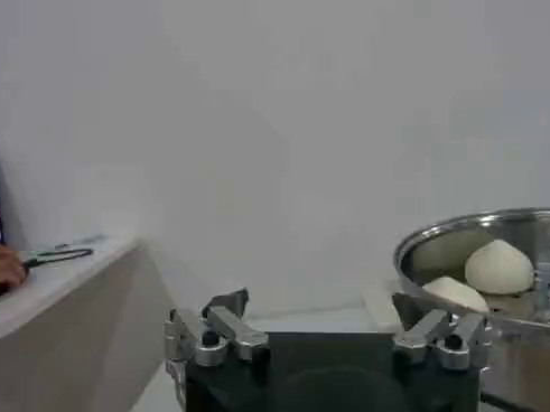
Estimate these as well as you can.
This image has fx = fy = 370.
Input: Camera-wise, pixel 417,63 or pixel 198,196, which is closer?
Output: pixel 417,63
Input: What's the distance between pixel 266,206 and pixel 198,196? [centimeters]
Output: about 13.8 cm
Input: Need depth of pixel 194,235 from the camera. [centimeters]
Output: about 77.9 cm
Input: Determine the distance from pixel 417,63 to pixel 445,73. [centimeters]
Output: about 5.3 cm
Input: How big is the depth gap between pixel 104,283 and pixel 376,292? [centimeters]
Output: about 48.1 cm
Input: What distance is pixel 445,73 from the camera at? [centimeters]
Output: about 63.2 cm
Input: How far away from the viewer does pixel 266,206 sit? [centimeters]
Output: about 74.1 cm
Input: How far is pixel 104,283 located from pixel 194,235? [centimeters]
Output: about 24.1 cm
